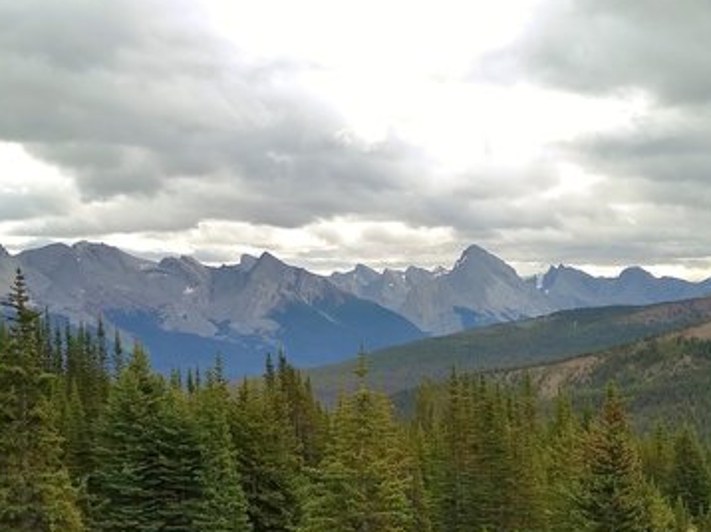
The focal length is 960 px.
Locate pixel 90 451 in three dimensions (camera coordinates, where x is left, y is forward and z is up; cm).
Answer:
(1702, 6197, -1215)

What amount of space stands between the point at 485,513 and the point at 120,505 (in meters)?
25.8

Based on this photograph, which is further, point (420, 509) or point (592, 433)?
point (420, 509)

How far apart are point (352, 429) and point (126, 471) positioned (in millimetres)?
15396

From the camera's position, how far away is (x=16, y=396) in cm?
4469

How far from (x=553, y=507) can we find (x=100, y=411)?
32.0 metres

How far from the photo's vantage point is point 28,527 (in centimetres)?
4409

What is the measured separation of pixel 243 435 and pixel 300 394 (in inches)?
496

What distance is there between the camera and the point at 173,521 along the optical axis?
56.1 m

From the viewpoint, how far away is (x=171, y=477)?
55820mm

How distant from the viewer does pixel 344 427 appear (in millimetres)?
48188

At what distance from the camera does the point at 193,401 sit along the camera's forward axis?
62.4 m

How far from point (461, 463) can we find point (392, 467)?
23.0 m

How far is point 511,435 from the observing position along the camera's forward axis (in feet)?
227

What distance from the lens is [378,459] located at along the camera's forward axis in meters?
46.5

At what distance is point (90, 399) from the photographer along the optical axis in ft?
264

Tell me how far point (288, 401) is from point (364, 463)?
24.6 meters

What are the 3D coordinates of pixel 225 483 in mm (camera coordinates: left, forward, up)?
(7312, 53515, -12388)

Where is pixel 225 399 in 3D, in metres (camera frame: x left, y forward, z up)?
(8.36, 62.07, -8.85)

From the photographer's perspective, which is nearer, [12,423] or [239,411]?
[12,423]
